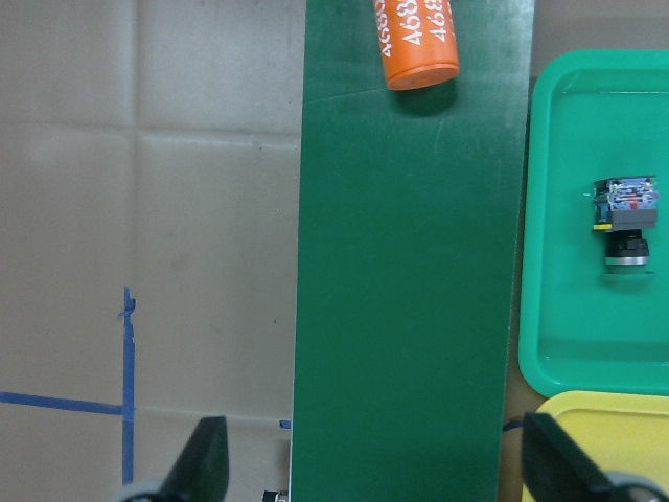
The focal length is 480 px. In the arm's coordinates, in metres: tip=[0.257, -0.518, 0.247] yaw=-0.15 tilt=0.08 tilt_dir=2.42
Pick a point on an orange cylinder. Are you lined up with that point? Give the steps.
Orange cylinder: pixel (416, 36)
Spot straight below the gripper: (371, 322)
Error right in the picture ≈ 0.028 m
Error up in the picture ≈ 0.177 m
Picture right, in the arm's axes = (cos(yaw), sin(yaw)) = (cos(-0.15), sin(-0.15)) = (0.989, -0.149)
Picture up, in the arm's axes = (-sin(yaw), cos(yaw)) = (0.149, 0.989)
Move = error right * picture right + error up * picture up = 0.028 * (0.989, -0.149) + 0.177 * (0.149, 0.989) = (0.054, 0.171) m
New position = tip + move = (0.257, -0.518) + (0.054, 0.171) = (0.311, -0.347) m
Length of the move = sqrt(0.054^2 + 0.171^2) = 0.179 m
Lined up (within 0.02 m)? 0.179 >= 0.02, so no
